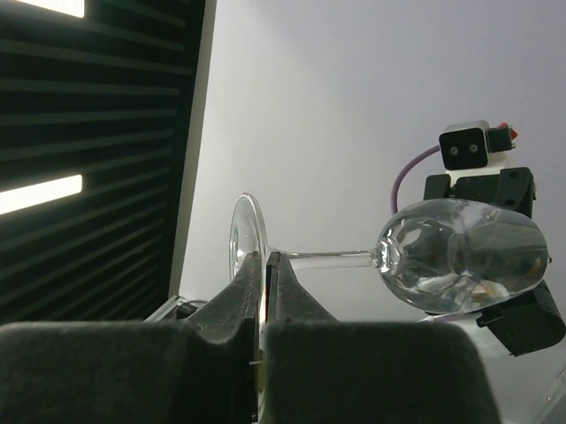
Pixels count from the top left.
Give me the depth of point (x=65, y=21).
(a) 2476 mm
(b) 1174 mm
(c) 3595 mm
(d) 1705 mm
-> d
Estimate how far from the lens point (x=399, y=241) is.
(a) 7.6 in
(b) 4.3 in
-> a
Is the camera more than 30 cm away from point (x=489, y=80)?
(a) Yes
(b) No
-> a
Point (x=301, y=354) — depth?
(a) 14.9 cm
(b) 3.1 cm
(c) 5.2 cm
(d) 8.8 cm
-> b
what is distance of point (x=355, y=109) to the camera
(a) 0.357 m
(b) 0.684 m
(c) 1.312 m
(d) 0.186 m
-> b
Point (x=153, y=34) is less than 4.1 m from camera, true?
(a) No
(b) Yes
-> b
